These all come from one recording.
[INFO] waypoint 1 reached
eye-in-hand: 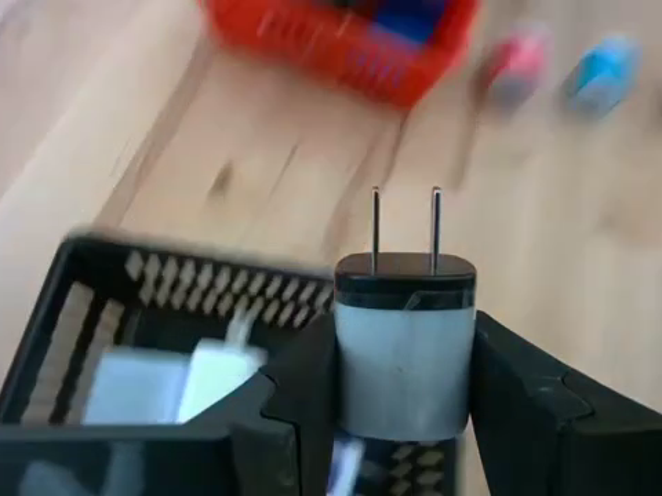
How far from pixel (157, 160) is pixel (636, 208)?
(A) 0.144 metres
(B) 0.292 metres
B
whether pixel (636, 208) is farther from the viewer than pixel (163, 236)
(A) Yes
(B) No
A
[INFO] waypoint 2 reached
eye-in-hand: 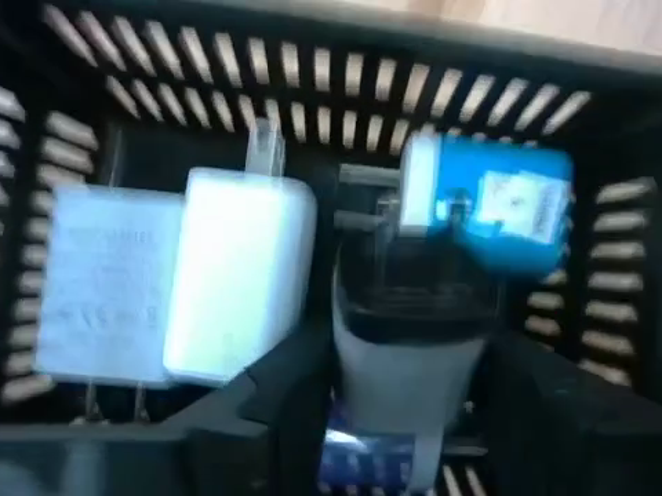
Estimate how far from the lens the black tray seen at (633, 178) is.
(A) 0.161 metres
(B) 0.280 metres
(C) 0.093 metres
C
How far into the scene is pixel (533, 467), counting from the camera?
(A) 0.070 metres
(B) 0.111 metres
A
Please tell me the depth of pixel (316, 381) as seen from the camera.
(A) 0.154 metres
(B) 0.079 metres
B
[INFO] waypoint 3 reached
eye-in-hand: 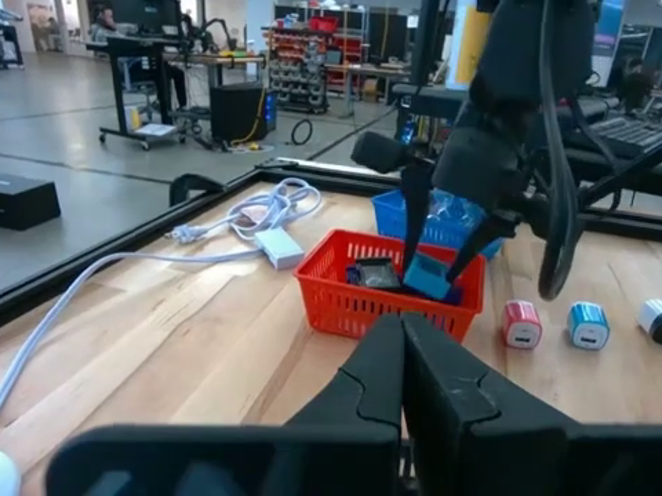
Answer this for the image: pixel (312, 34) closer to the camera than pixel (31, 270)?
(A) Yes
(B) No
B
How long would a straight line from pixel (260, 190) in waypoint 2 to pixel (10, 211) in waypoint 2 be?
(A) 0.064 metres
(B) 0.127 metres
A
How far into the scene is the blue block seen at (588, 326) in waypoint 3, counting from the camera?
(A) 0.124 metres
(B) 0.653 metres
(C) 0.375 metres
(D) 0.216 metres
C
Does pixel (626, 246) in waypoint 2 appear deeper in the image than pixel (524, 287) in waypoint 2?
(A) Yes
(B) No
B
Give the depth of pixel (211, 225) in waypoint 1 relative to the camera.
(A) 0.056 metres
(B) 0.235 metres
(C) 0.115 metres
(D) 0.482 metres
B
